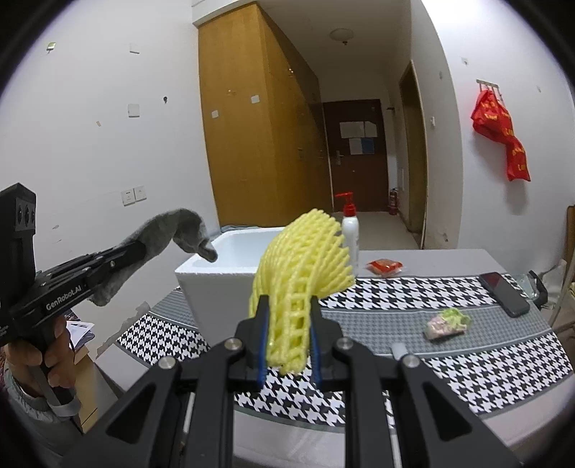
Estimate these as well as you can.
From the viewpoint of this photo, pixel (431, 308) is 0.353 m away.
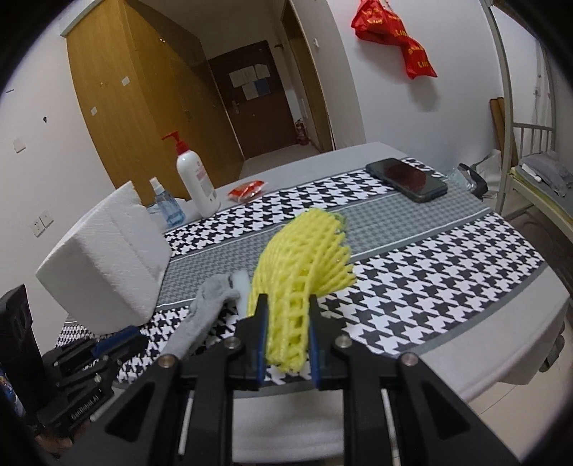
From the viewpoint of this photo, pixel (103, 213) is 0.211 m away.
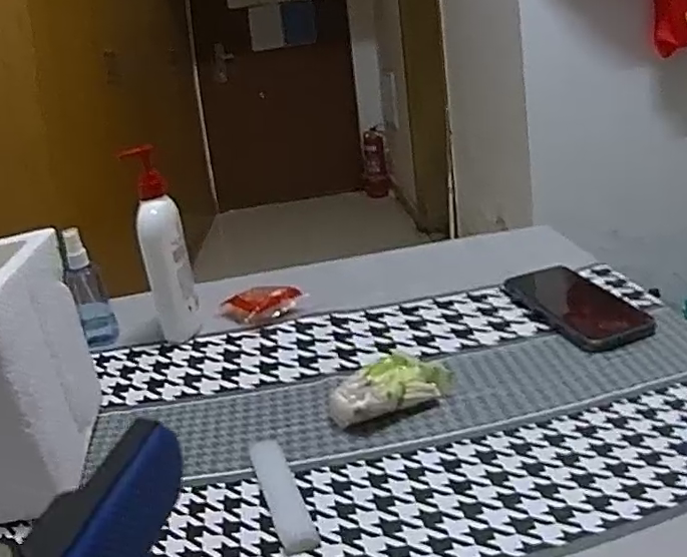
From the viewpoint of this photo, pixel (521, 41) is 1.416 m away.
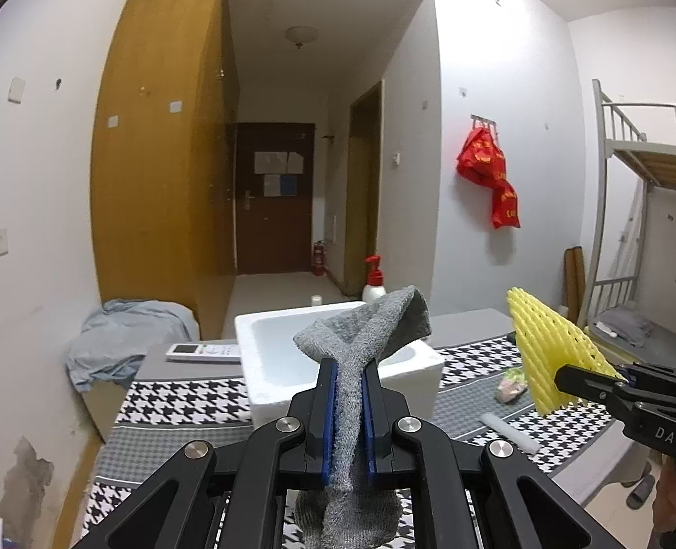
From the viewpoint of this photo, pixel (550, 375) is 0.152 m away.
